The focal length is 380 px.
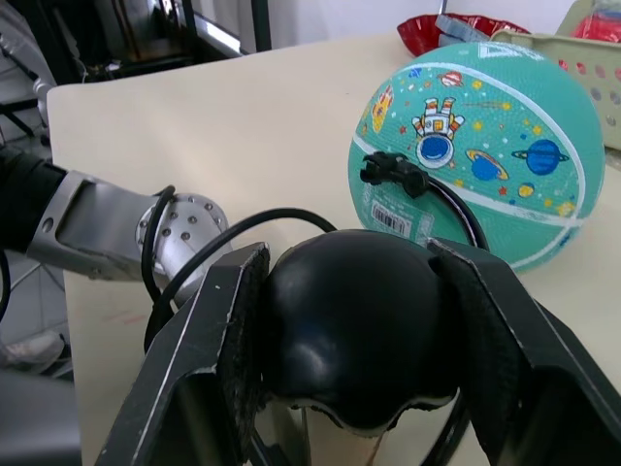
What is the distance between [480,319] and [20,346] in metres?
1.278

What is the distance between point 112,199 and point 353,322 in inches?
8.59

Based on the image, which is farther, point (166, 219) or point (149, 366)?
point (166, 219)

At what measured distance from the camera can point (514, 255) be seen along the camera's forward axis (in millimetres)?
202

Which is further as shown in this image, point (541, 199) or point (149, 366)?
point (541, 199)

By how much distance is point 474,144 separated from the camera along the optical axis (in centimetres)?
19.4

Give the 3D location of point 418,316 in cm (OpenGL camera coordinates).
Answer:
(2.1, -1.7, -7.2)

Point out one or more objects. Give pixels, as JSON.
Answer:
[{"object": "needle", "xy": [393, 172]}]

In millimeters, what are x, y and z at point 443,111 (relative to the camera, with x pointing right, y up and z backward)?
(73, 63, -204)

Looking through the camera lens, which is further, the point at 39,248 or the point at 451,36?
the point at 451,36

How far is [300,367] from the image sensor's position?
69 millimetres

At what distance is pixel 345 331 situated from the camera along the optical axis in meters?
0.070

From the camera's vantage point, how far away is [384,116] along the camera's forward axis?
0.229 metres

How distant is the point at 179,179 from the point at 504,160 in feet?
1.105

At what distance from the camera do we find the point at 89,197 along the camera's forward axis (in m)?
0.234

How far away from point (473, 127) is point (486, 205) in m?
0.041

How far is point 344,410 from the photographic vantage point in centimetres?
6.6

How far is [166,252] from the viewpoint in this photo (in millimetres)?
224
